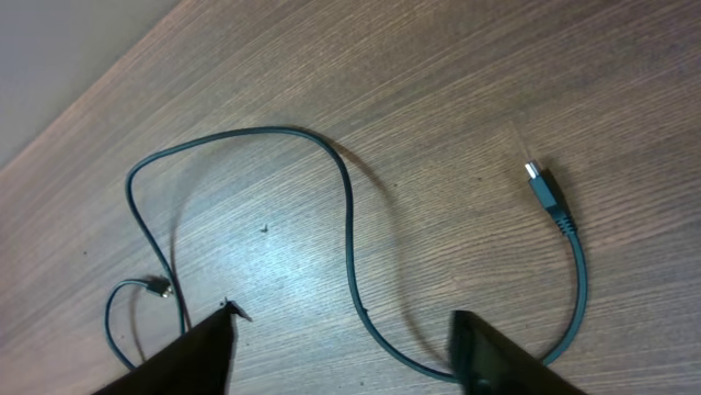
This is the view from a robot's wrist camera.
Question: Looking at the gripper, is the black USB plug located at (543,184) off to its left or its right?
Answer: Right

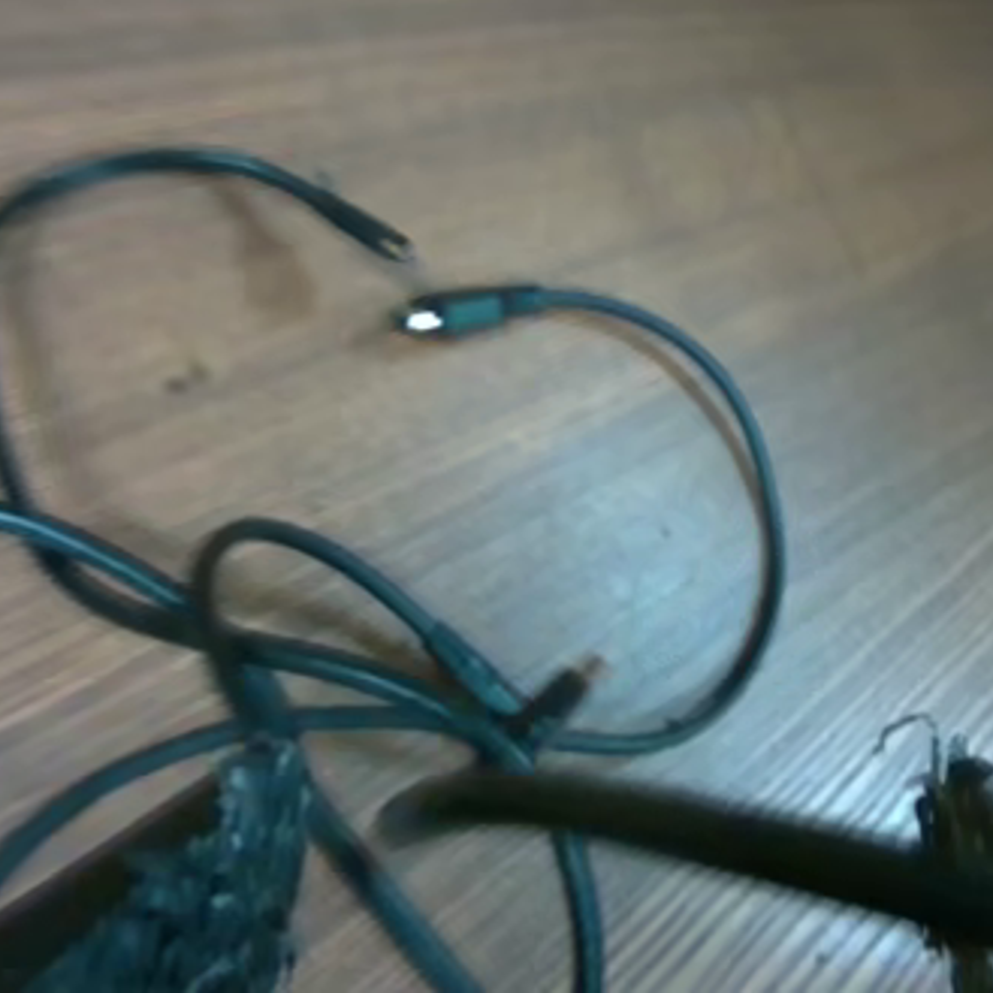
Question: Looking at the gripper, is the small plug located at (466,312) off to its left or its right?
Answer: Left

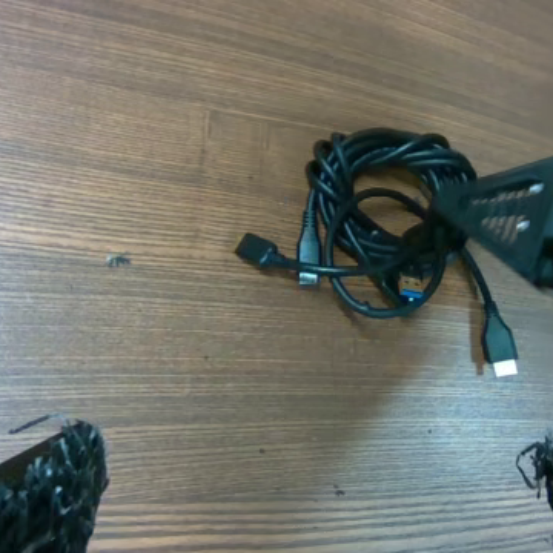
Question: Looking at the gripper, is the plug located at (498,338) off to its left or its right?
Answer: Right

